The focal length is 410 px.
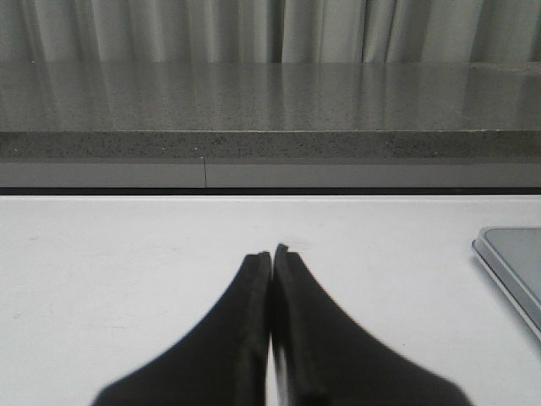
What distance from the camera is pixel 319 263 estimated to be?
442mm

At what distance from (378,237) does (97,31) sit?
0.954m

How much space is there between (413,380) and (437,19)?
4.065 ft

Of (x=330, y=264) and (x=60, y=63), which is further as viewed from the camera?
(x=60, y=63)

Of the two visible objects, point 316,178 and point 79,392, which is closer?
point 79,392

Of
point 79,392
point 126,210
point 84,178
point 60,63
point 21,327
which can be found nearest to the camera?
point 79,392

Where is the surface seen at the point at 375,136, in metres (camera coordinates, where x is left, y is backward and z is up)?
(-0.139, -0.552, 0.063)

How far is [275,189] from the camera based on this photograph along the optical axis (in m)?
0.599

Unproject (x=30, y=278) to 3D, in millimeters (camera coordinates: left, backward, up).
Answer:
(242, -419, -95)

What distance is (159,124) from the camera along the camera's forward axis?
1.912 feet

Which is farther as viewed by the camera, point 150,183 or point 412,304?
point 150,183

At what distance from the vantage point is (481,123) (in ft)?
1.882

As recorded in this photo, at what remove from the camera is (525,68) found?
3.283ft

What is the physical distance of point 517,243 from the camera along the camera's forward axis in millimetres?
408

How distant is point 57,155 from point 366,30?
847mm

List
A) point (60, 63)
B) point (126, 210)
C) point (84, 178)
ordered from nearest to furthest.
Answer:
1. point (126, 210)
2. point (84, 178)
3. point (60, 63)

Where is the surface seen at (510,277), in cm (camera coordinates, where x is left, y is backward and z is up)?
(-21.0, -36.8, -8.2)

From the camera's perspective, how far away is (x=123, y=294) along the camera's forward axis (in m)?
0.397

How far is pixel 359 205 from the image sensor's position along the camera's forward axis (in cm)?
56.3

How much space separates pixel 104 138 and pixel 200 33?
2.166ft

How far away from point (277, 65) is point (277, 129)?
56.7cm

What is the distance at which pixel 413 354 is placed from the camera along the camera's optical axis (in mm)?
330

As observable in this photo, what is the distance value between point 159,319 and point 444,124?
1.444 ft
